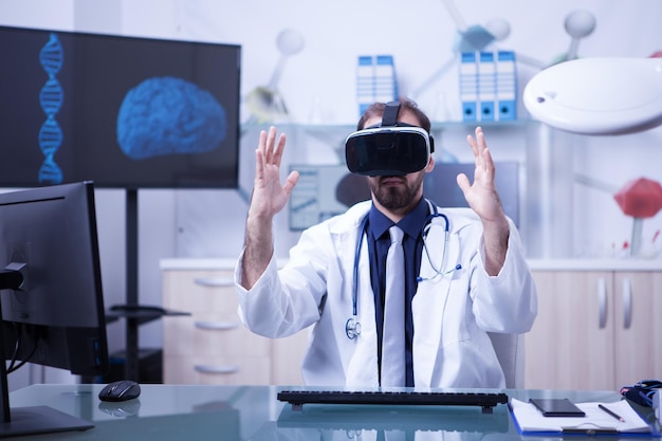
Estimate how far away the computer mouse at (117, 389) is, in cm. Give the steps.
Opposite edges: (98, 395), (140, 388)
Physical size across the line of sight ≈ 8.9 cm
Size in pixels = √((140 - 98)² + (395 - 388)²) = 43 px
Focal length ≈ 730 px
Distance = focal length · physical size / size in pixels = 730 · 8.9 / 43 = 151.1 cm
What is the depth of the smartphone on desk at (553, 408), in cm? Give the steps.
Opposite edges: (529, 400), (584, 415)
Physical size across the line of sight ≈ 10.4 cm
Size in pixels = √((584 - 529)² + (415 - 400)²) = 57 px
Distance = focal length · physical size / size in pixels = 730 · 10.4 / 57 = 133.2 cm
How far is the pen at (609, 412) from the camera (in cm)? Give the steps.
Opposite edges: (598, 404), (624, 421)
Physical size across the line of sight ≈ 5.5 cm
Size in pixels = √((624 - 598)² + (421 - 404)²) = 31 px
Distance = focal length · physical size / size in pixels = 730 · 5.5 / 31 = 129.5 cm
